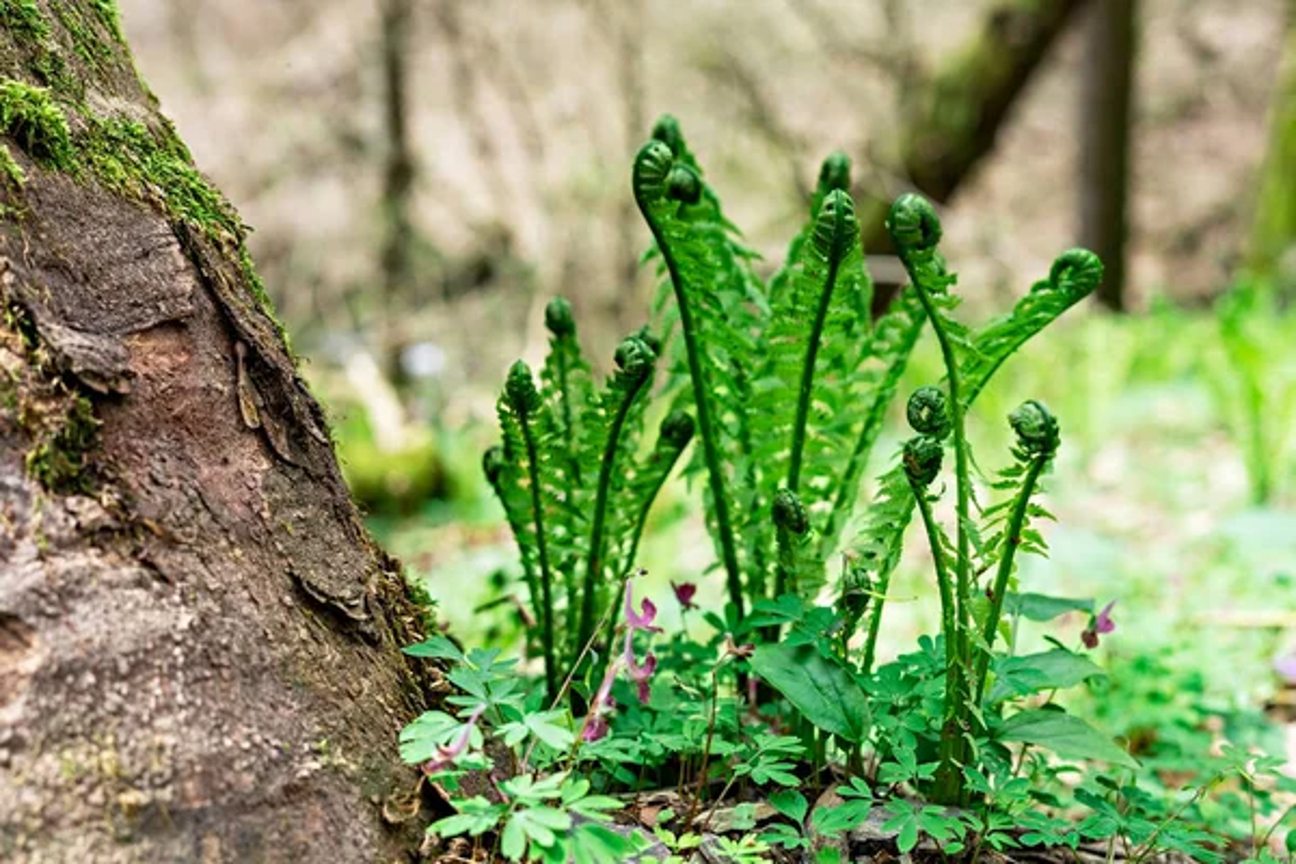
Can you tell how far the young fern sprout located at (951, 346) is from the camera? Approx. 784 mm.
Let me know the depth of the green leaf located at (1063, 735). Approx. 767 mm.
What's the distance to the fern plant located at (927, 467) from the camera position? Approx. 751 mm.
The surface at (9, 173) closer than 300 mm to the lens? No.
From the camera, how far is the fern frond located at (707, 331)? Approx. 885 mm.
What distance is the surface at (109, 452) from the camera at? Approx. 697 mm.
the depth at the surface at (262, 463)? Approx. 745 mm.
